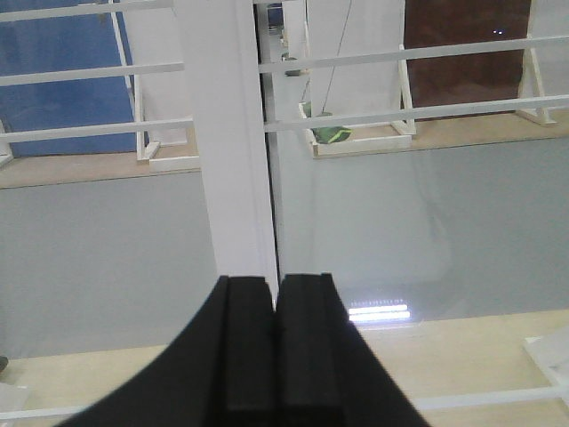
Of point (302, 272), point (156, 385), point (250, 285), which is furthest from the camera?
point (302, 272)

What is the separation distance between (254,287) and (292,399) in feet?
0.123

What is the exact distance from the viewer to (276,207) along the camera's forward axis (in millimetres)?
551

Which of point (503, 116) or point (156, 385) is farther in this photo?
point (503, 116)

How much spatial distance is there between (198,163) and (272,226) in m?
0.121

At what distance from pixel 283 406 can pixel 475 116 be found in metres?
0.505

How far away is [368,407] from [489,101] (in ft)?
1.633

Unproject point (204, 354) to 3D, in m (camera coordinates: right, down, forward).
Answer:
(-0.013, 0.030, 0.081)

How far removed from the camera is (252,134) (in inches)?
19.78

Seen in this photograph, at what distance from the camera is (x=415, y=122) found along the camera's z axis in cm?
51.6

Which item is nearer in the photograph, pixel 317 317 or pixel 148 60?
pixel 317 317

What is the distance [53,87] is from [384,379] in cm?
56.2

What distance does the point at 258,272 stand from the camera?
0.574 m

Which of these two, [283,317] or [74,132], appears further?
[74,132]

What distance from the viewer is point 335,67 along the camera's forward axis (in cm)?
51.3

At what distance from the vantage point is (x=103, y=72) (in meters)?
0.535

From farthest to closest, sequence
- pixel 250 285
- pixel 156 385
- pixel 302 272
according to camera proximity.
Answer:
1. pixel 302 272
2. pixel 250 285
3. pixel 156 385

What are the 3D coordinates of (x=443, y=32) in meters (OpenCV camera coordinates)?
(0.180, -0.173, 0.477)

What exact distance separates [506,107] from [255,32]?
0.950 feet

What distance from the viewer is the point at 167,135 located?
537mm

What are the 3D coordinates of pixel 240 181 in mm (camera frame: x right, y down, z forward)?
(-42, -15, 521)

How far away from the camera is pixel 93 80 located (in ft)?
1.768

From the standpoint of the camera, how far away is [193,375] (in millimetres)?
75
